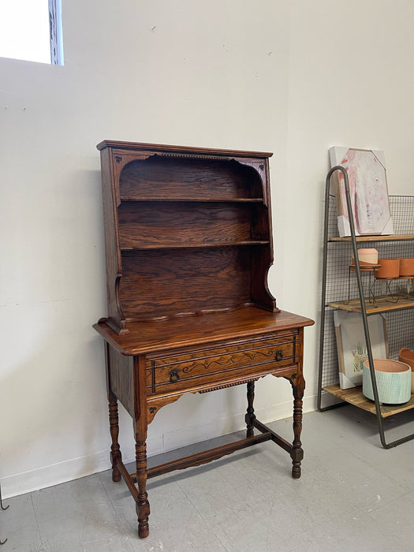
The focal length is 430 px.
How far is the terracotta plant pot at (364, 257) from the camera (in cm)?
267.6
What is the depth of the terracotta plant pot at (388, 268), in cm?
273.0
